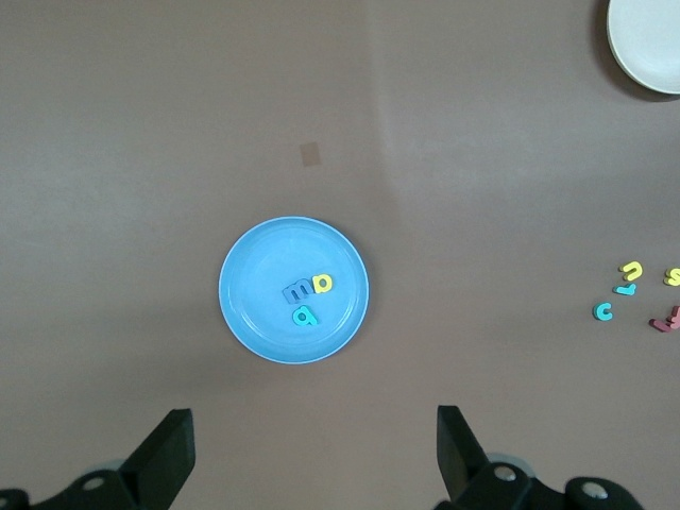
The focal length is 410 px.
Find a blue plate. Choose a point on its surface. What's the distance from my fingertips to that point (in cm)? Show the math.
Where the fingertips would meet: at (317, 415), depth ≈ 16.4 cm
Blue plate: at (255, 318), depth ≈ 56.5 cm
Ahead = object depth - fingertip depth = 56.5 - 16.4 = 40.1 cm
Right of the fingertips ≈ -11.0 cm
Down from the fingertips ≈ 1.8 cm
Straight-line distance = sqrt(ahead^2 + right^2 + down^2) = sqrt(40.1^2 + (-11.0)^2 + 1.8^2) = 41.6 cm
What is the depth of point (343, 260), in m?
0.558
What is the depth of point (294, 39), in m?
0.537
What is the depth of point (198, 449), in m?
0.588
